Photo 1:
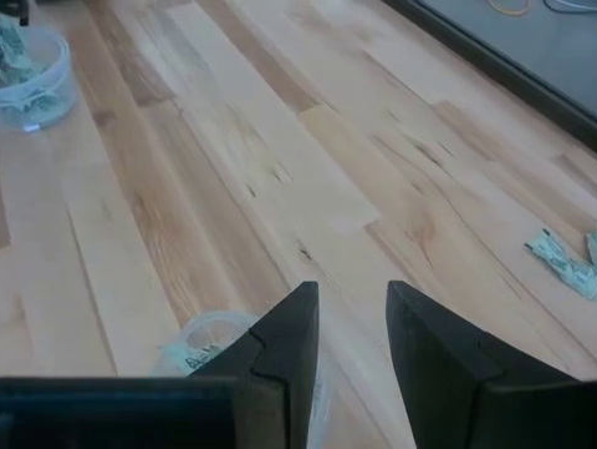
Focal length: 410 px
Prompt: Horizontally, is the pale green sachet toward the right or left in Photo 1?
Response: Right

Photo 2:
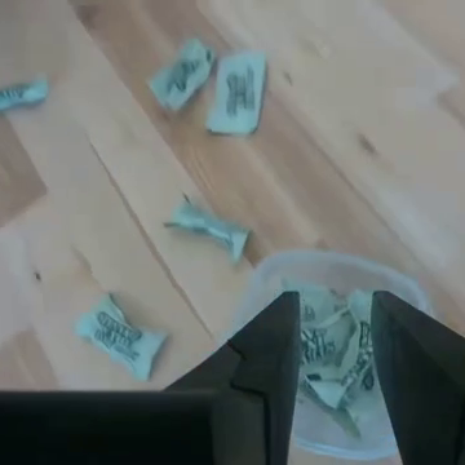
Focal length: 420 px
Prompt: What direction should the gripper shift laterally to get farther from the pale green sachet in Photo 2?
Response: Right

